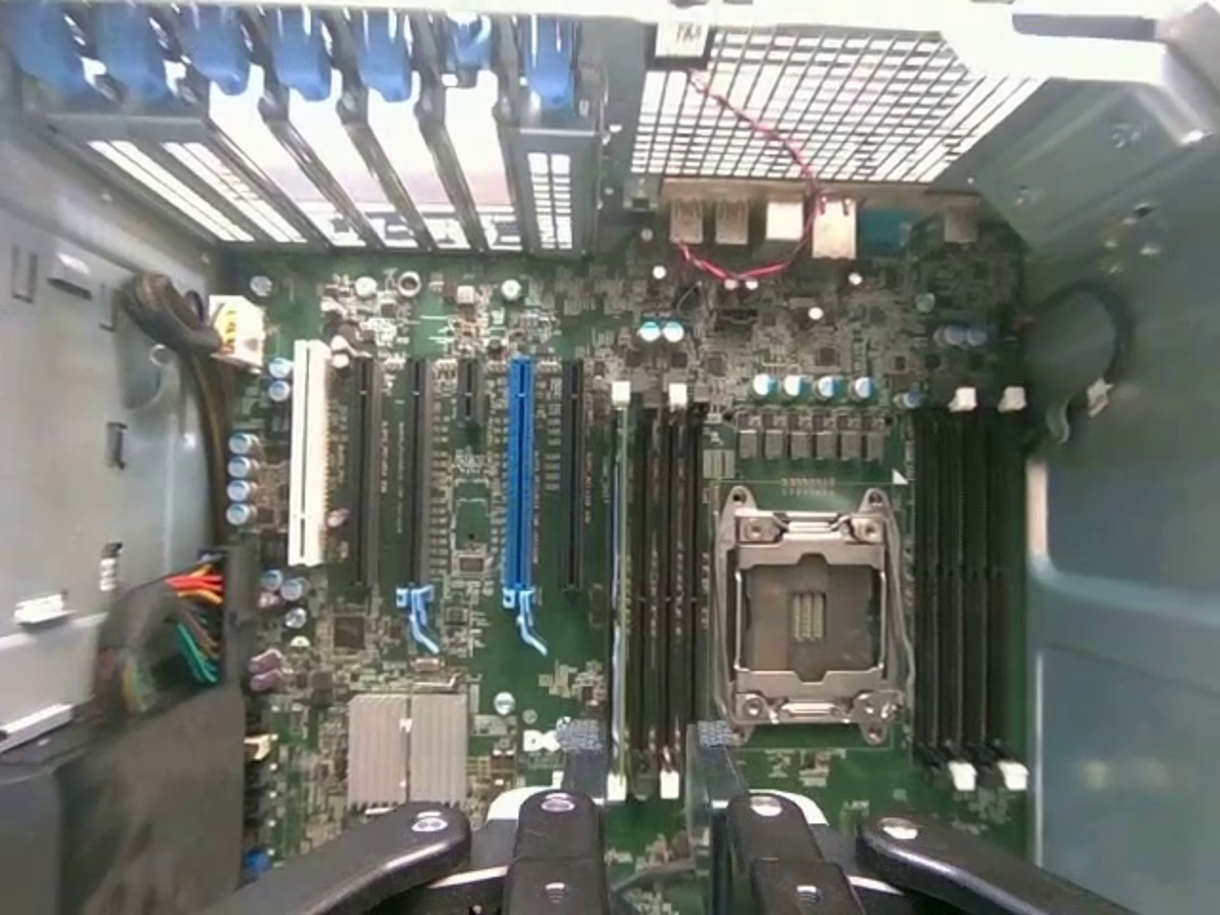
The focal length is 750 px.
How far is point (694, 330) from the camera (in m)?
0.311
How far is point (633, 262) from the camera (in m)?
0.311
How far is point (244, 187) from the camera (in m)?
0.241
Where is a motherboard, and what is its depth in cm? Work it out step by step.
Position in the image: (536, 490)
Edges: (264, 568), (1018, 532)
Size in pixels = √((1018 − 264)² + (568 − 532)²) = 755 px
Real size ≈ 30.9 cm
Distance = focal length × real size ÷ size in pixels = 750 × 30.9 ÷ 755 = 30.7 cm
